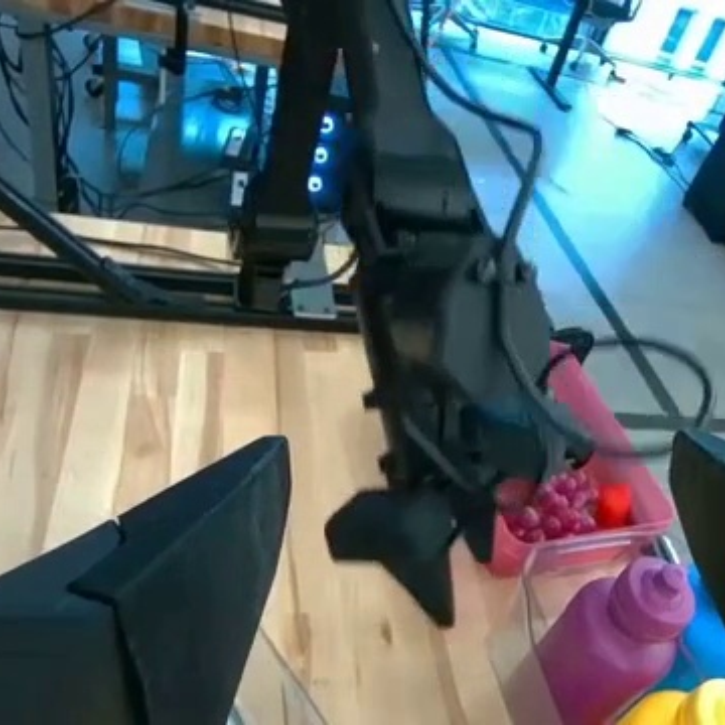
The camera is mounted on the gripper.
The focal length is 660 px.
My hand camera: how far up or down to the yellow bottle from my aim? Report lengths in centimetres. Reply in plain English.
The vertical component of the yellow bottle's offset from the gripper axis, in the wrist image, is 24.1 centimeters down.
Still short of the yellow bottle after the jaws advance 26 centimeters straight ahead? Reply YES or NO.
NO
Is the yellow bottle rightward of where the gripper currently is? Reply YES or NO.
YES
